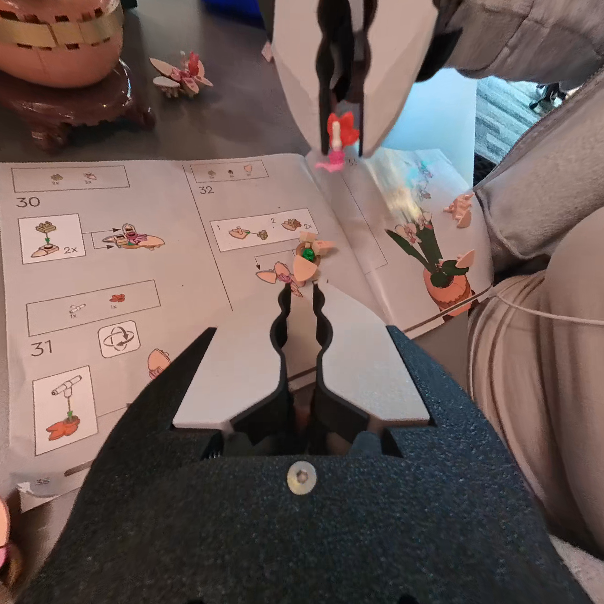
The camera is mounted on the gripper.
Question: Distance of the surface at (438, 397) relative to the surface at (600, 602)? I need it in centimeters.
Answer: 14.1 centimetres

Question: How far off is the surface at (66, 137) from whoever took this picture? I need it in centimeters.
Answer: 15.6 centimetres

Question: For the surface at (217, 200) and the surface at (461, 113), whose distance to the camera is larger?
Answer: the surface at (461, 113)

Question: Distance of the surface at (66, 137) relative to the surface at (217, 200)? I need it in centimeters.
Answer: 9.3 centimetres

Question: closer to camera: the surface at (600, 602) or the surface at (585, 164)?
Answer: the surface at (600, 602)

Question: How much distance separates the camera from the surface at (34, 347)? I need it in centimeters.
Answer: 11.7 centimetres

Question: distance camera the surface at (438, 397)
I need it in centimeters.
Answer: 6.9 centimetres

